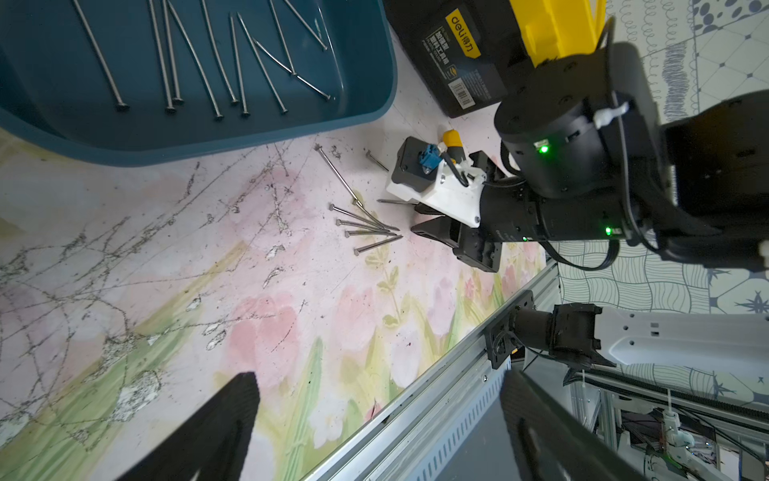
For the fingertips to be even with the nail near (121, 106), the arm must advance 11.8 cm.
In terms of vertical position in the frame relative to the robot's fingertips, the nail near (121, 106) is further up.
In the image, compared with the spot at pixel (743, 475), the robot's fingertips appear higher.
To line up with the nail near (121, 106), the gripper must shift left.
